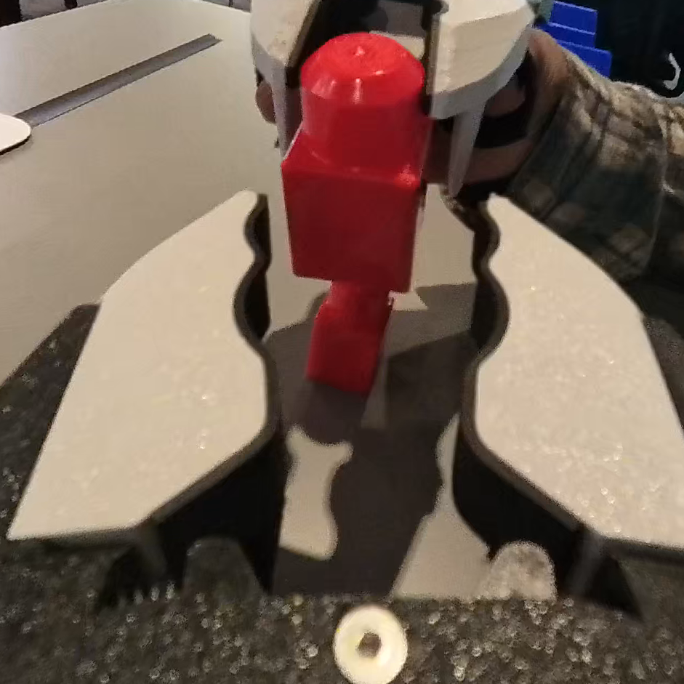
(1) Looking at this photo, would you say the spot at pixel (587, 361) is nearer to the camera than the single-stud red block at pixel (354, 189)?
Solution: yep
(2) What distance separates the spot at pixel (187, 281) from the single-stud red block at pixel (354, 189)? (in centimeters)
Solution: about 4.5 cm
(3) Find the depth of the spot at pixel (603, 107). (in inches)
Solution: about 10.0 in
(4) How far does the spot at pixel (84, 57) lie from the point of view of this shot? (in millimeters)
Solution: about 545 mm
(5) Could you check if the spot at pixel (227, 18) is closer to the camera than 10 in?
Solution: nope
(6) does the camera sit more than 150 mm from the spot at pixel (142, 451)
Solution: nope
